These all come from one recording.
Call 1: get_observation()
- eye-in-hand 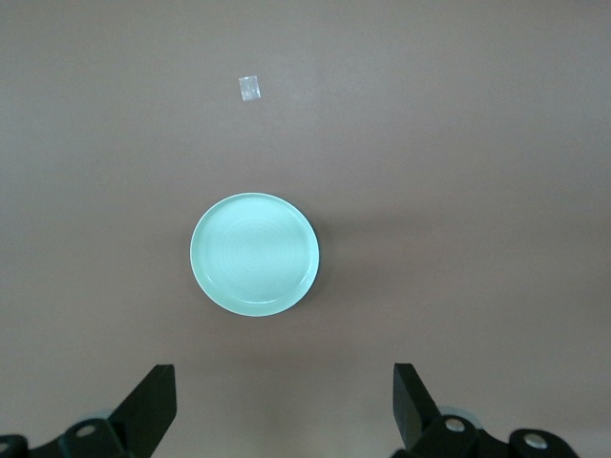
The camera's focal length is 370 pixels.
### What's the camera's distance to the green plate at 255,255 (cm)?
about 54.8 cm

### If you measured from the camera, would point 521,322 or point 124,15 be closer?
point 124,15

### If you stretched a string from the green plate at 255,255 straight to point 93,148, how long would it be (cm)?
about 26.9 cm

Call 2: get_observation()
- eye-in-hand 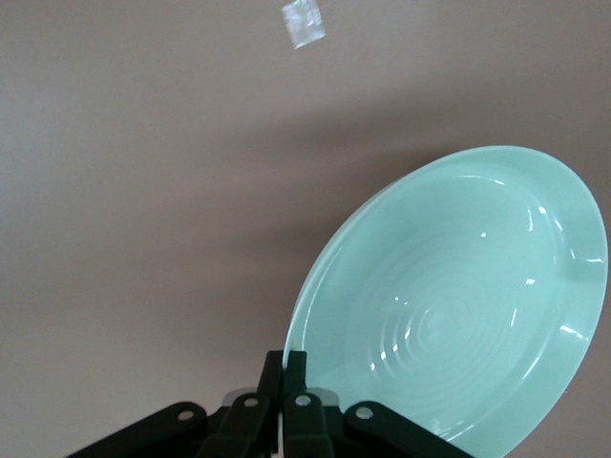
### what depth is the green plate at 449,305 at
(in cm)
about 18.2 cm

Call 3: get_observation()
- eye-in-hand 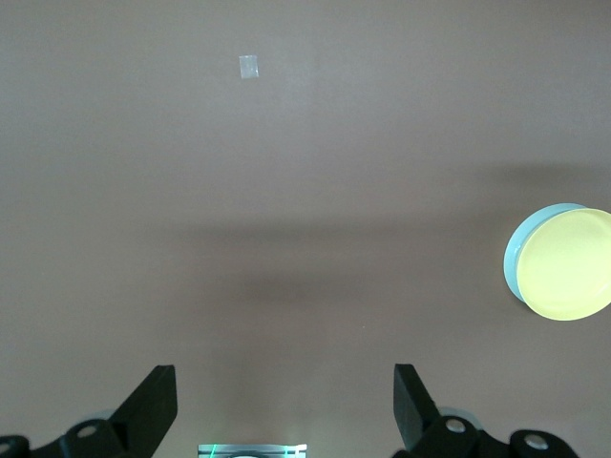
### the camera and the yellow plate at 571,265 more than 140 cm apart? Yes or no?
no

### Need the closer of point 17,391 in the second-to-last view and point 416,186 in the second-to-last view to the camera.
point 416,186 in the second-to-last view

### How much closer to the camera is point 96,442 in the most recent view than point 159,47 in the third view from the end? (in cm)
38.1 cm

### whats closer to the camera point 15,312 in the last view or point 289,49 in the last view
point 289,49 in the last view

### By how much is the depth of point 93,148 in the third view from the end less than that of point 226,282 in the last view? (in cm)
8.8 cm

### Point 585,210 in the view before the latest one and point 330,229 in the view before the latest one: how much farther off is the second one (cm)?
about 17.1 cm

